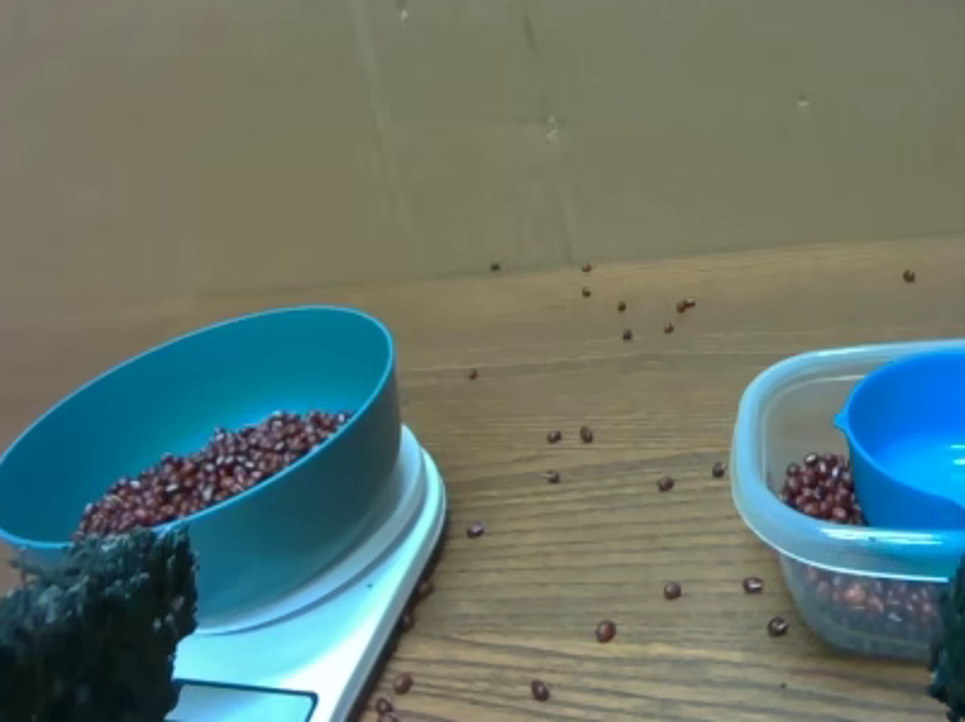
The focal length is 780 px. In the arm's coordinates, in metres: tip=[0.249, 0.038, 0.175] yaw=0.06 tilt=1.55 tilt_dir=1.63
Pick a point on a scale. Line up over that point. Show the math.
Scale: pixel (277, 663)
Spot straight below the gripper: below the picture
Offset right in the picture: about -0.148 m
Offset up in the picture: about 0.137 m
Picture right, in the arm's axes = (cos(yaw), sin(yaw)) = (cos(0.06), sin(0.06)) = (0.998, 0.060)
Picture up, in the arm's axes = (-sin(yaw), cos(yaw)) = (-0.060, 0.998)
Move = offset right * picture right + offset up * picture up = -0.148 * (0.998, 0.060) + 0.137 * (-0.060, 0.998) = (-0.156, 0.128) m
New position = tip + move = (0.249, 0.038) + (-0.156, 0.128) = (0.093, 0.166) m
Length of the move = sqrt((-0.156)^2 + 0.128^2) = 0.202 m
Lined up before moving (within 0.02 m)? 0.202 >= 0.02, so no
